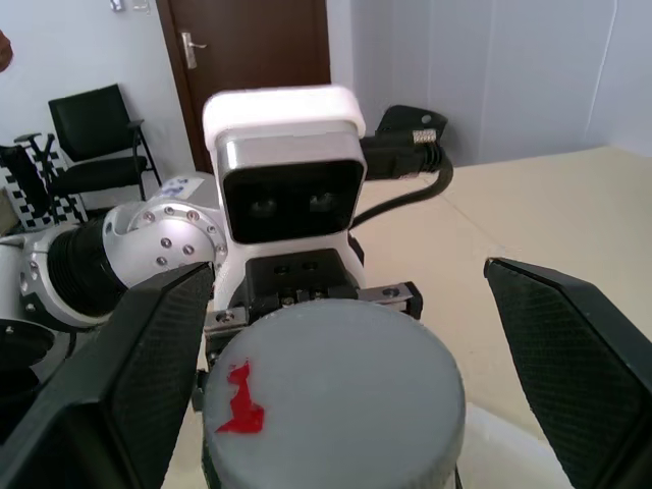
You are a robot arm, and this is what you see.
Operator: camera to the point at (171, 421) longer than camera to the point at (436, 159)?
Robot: No
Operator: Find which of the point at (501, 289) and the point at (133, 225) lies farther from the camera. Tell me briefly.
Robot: The point at (133, 225), by depth.
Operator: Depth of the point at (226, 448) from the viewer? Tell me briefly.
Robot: Roughly 6.5 cm from the viewpoint.
